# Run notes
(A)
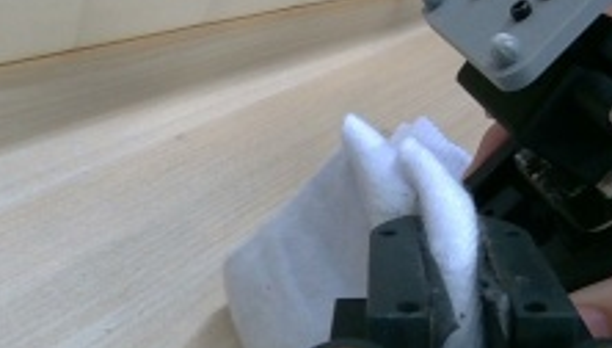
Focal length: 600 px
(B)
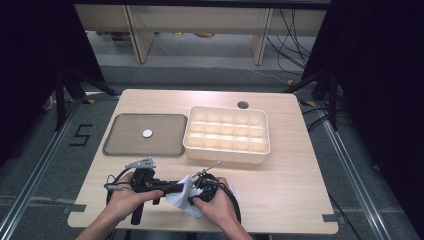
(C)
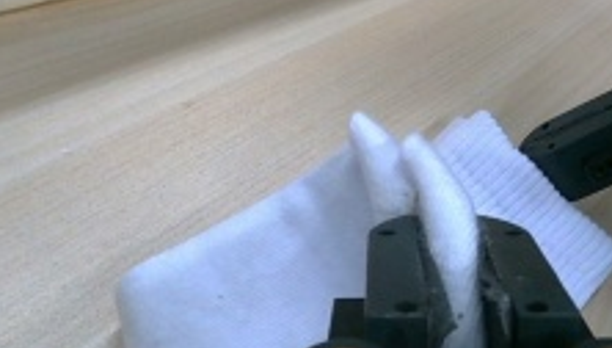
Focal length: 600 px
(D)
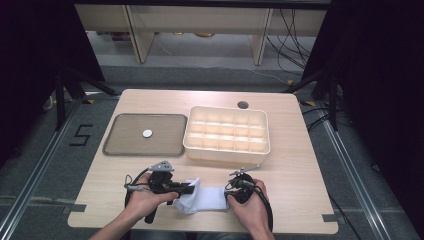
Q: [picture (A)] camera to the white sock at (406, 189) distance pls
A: 11.7 cm
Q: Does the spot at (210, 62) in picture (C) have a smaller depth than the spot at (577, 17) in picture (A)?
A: no
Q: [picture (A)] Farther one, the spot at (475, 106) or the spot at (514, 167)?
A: the spot at (475, 106)
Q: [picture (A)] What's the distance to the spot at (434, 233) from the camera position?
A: 9.8 cm
